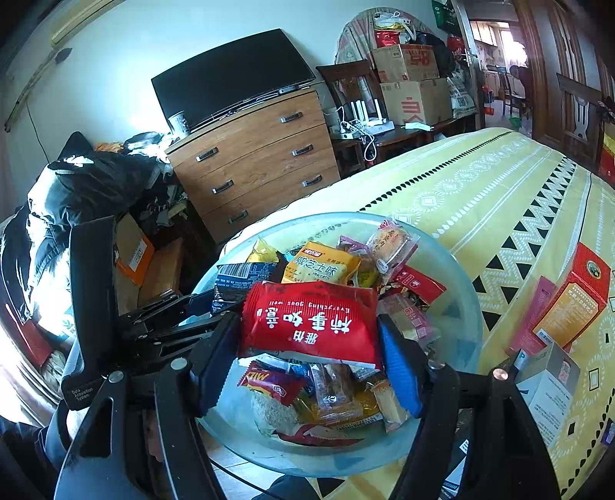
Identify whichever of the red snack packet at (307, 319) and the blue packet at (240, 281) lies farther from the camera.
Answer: The blue packet.
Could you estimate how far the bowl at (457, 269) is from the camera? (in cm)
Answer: ~22.7 centimeters.
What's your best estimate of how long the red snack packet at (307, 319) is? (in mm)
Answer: ~65 millimeters.
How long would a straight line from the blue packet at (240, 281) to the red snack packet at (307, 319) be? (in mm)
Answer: ~102 millimeters.
